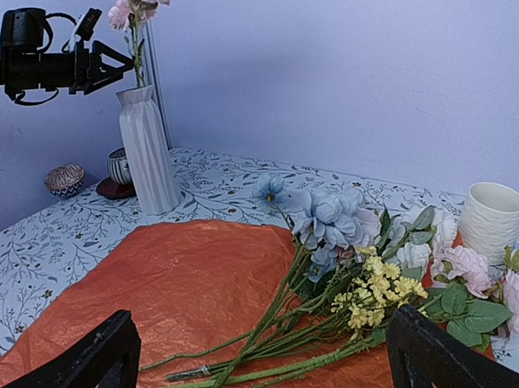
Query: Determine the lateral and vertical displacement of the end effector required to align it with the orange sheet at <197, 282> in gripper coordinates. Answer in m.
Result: Go 0.077 m to the left and 0.185 m down.
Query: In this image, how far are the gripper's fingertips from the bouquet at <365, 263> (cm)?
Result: Estimated at 22.0 cm.
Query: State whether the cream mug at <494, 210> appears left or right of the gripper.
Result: That's right.
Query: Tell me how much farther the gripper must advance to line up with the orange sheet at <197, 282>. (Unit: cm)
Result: Something like 20.2 cm.
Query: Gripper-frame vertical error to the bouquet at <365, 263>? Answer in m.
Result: The up/down offset of the bouquet at <365, 263> from the tool axis, in the tool frame, is 0.115 m down.
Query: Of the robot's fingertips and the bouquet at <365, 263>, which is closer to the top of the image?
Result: The bouquet at <365, 263> is nearer the top of the image than the robot's fingertips.
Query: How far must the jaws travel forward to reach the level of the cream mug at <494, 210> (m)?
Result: 0.183 m from the fingertips.
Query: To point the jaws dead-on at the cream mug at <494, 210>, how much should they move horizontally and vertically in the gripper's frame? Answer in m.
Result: Aligning the claw with the cream mug at <494, 210> in the tool frame takes 0.291 m to the right and 0.078 m down.
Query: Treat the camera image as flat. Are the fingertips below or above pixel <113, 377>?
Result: The fingertips appear above pixel <113, 377> in the camera image.
